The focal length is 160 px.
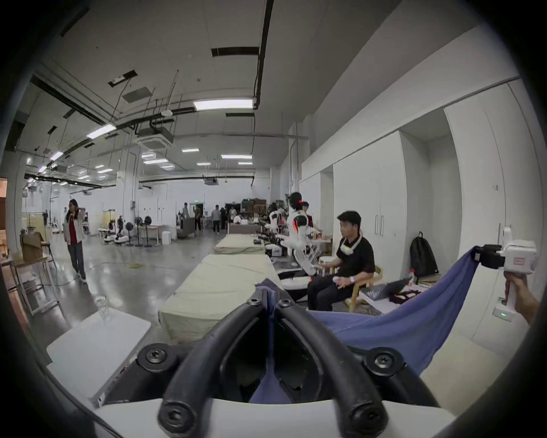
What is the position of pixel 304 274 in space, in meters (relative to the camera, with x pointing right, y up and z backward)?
(0.454, -0.800, -2.257)

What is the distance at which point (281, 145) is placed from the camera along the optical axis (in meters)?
6.752

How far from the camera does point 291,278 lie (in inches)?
85.94

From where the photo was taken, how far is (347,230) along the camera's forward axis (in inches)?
56.31

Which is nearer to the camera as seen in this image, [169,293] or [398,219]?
[398,219]

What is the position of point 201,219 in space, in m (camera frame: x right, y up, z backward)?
(-3.281, 0.039, -6.892)

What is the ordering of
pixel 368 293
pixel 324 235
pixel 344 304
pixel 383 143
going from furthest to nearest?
1. pixel 324 235
2. pixel 383 143
3. pixel 344 304
4. pixel 368 293

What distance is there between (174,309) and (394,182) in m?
2.609

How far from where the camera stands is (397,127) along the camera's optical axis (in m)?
1.331

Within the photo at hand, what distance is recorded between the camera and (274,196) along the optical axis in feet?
24.100

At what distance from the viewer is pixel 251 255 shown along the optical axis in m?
2.920

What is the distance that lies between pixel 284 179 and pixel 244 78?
459.6 cm

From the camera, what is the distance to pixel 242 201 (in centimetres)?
710.1

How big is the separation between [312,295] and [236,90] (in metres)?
5.675

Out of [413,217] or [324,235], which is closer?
[413,217]

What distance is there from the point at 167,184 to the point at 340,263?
7928mm

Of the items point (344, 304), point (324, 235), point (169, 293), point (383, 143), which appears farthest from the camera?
point (324, 235)

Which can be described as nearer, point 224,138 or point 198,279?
point 198,279

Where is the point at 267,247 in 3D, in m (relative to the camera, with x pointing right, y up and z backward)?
(-0.163, -0.763, -4.377)

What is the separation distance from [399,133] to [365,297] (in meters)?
1.835

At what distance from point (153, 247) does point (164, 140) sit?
3.643 meters

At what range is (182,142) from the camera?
558.5 cm

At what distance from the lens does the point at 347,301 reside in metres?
1.335
